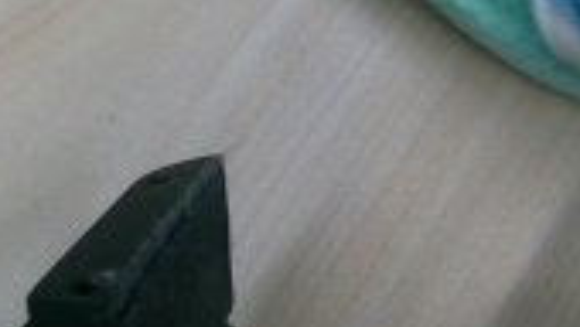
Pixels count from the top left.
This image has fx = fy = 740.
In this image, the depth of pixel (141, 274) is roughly 7.3 cm.
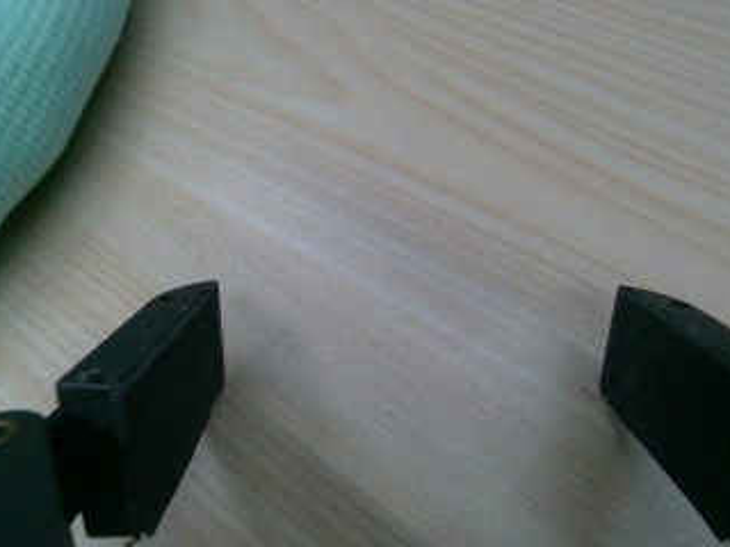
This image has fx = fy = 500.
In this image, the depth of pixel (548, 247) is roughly 12.0 cm.
